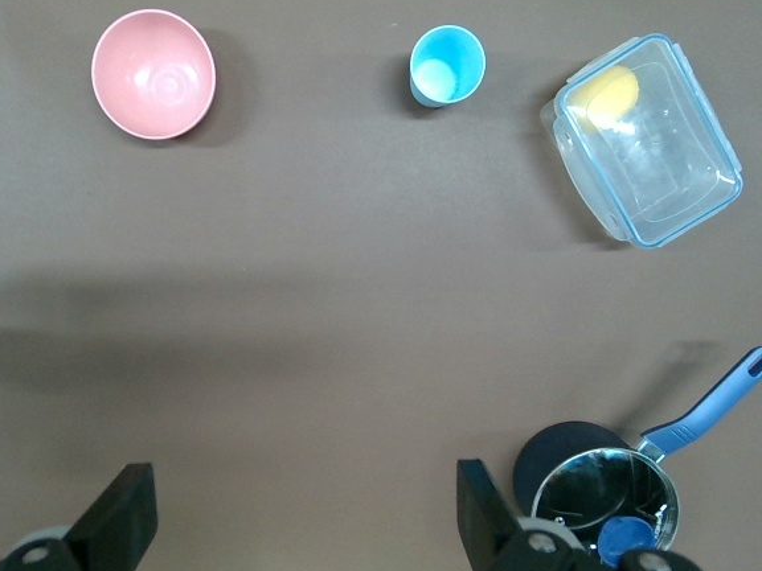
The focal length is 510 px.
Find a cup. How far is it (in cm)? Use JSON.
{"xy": [449, 57], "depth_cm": 57.3}
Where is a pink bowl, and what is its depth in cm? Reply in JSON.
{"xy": [151, 61], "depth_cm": 57.7}
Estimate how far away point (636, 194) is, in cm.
55.7
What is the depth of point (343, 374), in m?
0.646
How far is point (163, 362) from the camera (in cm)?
64.8
